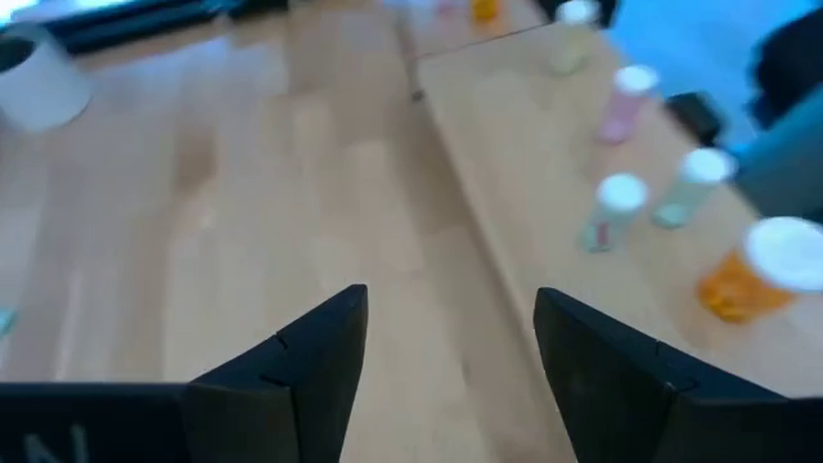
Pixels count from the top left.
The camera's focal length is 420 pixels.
Would it be a mistake to describe the small white-capped bottle seen at column 621, row 190 as being to the left of the white cap seen at column 785, row 238 in this photo?
=> No
If x runs from the photo's left edge rightward, is the small white-capped bottle seen at column 621, row 190's x minus the white cap seen at column 785, row 238's x negative?
=> Yes
